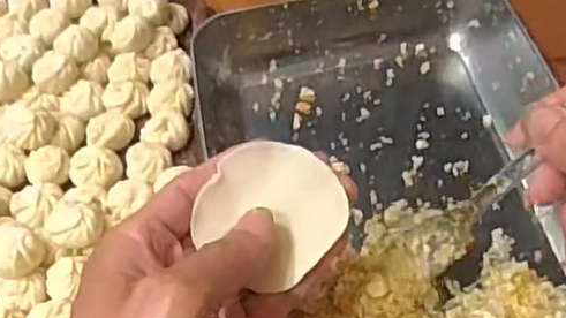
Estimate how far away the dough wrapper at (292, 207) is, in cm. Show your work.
Edges: (218, 157), (335, 244)
Physical size ~ 6.1 cm
Size in the image = sqrt((335 - 218)**2 + (244 - 157)**2) = 146 px
Focal length ~ 710 px
Distance from the camera = focal length * physical size / size in the image = 710 * 6.1 / 146 = 29.7 cm
